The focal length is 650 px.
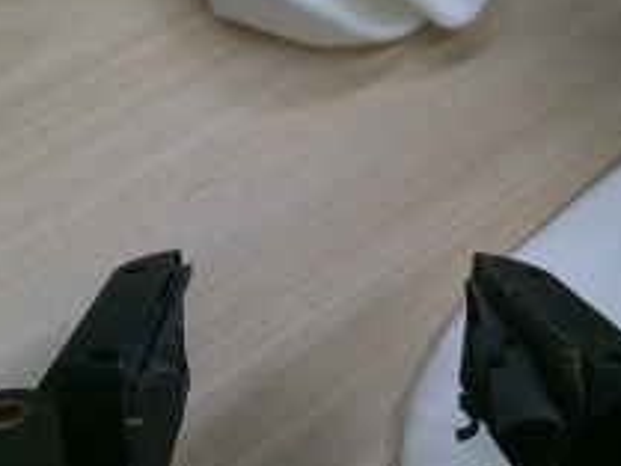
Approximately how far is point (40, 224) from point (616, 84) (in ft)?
0.540

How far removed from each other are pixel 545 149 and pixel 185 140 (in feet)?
0.312

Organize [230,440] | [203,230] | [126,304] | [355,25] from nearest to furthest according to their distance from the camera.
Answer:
[126,304] < [230,440] < [203,230] < [355,25]

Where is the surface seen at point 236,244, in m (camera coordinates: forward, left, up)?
(0.143, 0.017, -0.003)

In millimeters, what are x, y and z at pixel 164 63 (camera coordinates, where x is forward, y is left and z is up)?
(165, 37, 43)

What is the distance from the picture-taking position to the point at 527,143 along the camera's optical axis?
0.177 meters

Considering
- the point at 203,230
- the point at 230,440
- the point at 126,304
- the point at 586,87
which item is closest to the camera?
the point at 126,304

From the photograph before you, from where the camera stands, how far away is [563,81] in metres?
0.192

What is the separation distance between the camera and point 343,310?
0.140 m

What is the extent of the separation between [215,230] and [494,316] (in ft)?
0.249

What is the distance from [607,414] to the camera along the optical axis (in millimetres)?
67

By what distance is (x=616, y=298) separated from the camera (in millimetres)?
153

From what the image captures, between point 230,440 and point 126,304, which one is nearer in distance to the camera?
point 126,304

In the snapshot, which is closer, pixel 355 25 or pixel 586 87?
pixel 355 25

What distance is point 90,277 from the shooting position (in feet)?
0.433

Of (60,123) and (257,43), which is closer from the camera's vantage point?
(60,123)

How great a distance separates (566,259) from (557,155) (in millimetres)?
35

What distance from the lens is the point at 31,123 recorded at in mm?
148

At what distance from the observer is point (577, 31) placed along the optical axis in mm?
206

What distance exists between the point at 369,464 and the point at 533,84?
0.120 m

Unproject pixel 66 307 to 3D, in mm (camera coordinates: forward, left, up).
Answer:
(128, 50, -15)

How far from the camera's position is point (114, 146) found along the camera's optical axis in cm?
14.9
